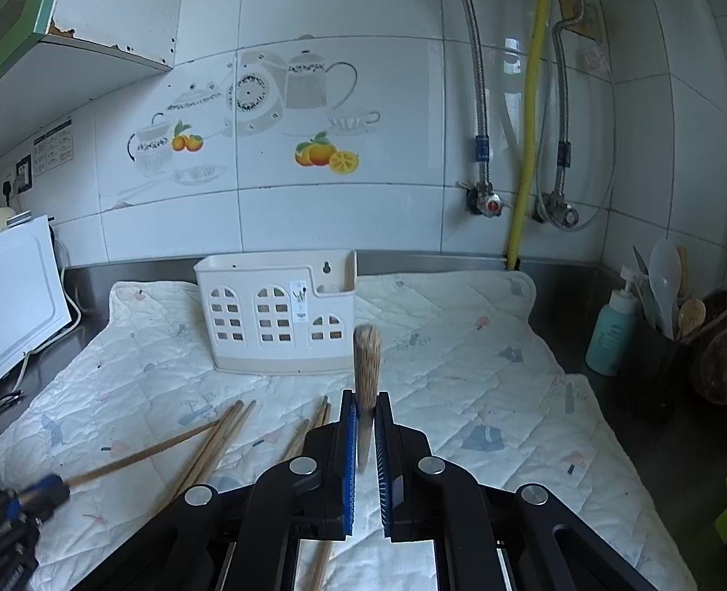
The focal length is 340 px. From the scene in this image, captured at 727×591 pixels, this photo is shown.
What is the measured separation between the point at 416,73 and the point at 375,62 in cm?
6.5

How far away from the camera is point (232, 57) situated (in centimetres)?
42.5

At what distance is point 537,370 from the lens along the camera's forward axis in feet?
1.33

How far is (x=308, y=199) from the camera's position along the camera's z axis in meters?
0.52

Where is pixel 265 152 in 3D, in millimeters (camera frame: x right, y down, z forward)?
(-155, -232, 491)

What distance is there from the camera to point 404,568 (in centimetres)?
18.1

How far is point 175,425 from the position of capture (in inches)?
12.25

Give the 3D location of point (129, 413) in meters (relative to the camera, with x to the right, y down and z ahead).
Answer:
(-0.287, 0.139, 0.318)

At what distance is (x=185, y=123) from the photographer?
1.529ft

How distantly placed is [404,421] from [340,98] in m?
0.46

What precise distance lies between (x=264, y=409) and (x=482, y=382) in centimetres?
26.6

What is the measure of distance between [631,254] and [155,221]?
0.85 m

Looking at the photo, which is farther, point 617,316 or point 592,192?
point 592,192

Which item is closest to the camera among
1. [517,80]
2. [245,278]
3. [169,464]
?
[169,464]

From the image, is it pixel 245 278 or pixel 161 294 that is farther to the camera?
pixel 161 294

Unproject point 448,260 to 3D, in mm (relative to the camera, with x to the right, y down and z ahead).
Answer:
(135, -57, 523)

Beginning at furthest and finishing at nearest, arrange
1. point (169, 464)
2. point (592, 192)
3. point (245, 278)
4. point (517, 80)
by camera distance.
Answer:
point (592, 192)
point (517, 80)
point (245, 278)
point (169, 464)

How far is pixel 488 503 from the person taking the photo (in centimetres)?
6.3

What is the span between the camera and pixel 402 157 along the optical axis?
0.49m

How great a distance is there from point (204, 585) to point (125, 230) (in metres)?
0.69

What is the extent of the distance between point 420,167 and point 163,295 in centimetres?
50.0

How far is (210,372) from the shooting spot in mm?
413
